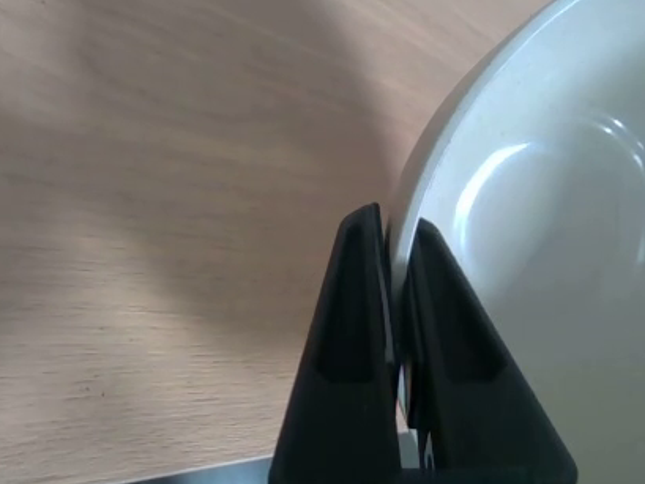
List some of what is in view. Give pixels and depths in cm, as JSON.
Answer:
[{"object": "bowl", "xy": [637, 278], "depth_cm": 15.4}]

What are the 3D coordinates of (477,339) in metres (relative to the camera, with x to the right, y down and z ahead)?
(0.024, 0.015, 0.077)

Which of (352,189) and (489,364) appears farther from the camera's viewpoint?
(352,189)

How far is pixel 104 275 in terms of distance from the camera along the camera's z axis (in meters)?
0.141

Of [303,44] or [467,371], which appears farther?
[303,44]

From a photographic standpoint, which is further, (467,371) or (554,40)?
(554,40)

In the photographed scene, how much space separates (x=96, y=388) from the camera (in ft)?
0.450

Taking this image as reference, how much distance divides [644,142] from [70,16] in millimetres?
171

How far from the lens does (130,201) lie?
0.150m

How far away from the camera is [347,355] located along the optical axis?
75mm

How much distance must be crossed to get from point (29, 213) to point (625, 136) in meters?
0.165

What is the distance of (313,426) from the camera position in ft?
0.219

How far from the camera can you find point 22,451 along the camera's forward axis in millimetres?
126

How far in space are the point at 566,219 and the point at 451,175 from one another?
44 mm

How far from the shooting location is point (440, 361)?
0.074 m

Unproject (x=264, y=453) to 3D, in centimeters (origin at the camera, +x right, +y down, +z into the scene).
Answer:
(-1.9, 6.9, 16.6)

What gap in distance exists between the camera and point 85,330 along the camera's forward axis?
0.447ft

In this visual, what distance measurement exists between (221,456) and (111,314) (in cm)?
5.6
